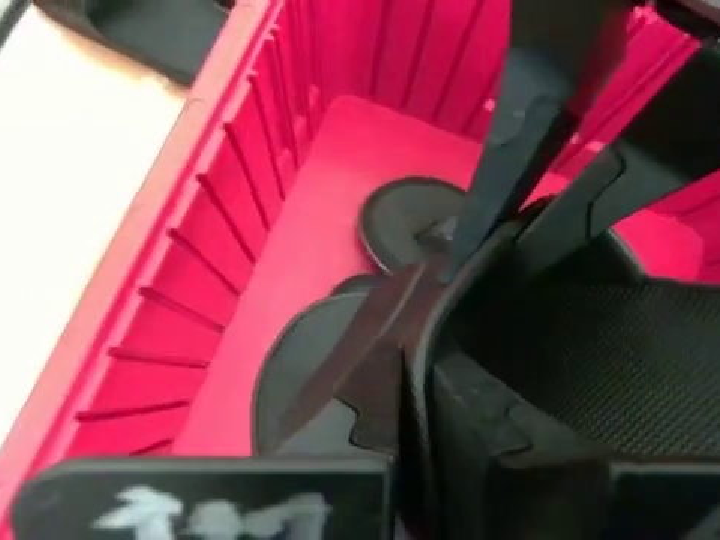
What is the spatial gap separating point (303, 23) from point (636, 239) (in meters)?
0.346

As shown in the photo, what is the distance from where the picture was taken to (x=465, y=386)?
7.7 centimetres

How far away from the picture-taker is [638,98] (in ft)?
1.092

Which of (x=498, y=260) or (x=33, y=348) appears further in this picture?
(x=33, y=348)

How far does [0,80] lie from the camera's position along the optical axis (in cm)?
46.2

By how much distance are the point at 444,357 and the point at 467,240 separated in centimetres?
4.6

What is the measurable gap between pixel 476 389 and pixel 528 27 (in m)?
0.083

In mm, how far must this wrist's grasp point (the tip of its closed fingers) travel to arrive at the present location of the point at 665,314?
77

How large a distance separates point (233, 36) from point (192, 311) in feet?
0.516

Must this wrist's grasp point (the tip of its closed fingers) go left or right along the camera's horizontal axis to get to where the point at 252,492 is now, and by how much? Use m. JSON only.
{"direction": "left", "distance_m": 0.018}

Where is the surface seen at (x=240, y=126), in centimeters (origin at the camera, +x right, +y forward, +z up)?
(-6.4, 26.1, 7.7)

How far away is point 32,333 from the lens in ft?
1.375

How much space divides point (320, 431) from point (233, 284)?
318 millimetres

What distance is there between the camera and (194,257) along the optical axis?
26.7cm

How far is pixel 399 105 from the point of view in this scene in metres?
0.448

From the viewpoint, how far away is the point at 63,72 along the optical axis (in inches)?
18.45

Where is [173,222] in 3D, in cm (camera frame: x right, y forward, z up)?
(-8.9, 23.0, 2.2)

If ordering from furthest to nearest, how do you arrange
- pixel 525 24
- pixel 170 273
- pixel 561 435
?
1. pixel 170 273
2. pixel 525 24
3. pixel 561 435

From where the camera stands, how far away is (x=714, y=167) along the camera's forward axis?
10.0 centimetres

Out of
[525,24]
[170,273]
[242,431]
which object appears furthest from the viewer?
[242,431]

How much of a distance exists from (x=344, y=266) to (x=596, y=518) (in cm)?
38.5

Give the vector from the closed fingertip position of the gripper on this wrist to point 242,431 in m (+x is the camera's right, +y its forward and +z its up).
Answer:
(-0.104, 0.273, -0.109)

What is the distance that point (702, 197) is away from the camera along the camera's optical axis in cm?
41.9

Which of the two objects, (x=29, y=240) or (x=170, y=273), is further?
(x=29, y=240)

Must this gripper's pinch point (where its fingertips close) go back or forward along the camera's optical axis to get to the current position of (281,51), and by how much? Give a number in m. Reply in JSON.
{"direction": "forward", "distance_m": 0.172}

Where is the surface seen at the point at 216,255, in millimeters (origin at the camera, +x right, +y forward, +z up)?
(-90, 304, 9)

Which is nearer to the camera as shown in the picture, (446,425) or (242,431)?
(446,425)
